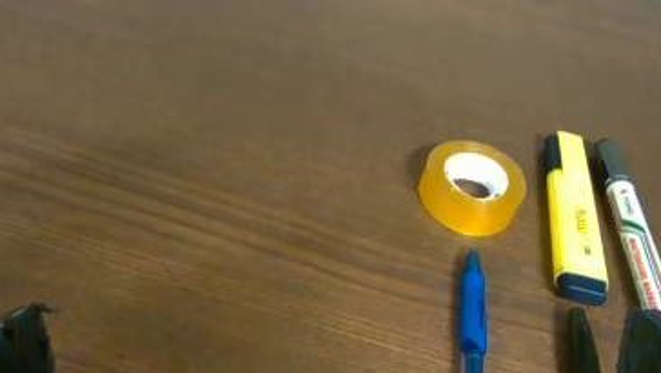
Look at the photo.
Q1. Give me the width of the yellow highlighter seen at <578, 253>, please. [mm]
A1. Approx. 26 mm

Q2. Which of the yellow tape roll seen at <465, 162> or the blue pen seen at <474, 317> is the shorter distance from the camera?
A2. The blue pen

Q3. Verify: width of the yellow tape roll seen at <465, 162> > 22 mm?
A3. Yes

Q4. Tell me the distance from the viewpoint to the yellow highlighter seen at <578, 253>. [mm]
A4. Approx. 296 mm

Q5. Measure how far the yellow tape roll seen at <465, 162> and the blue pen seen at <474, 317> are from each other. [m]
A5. Approx. 0.094 m

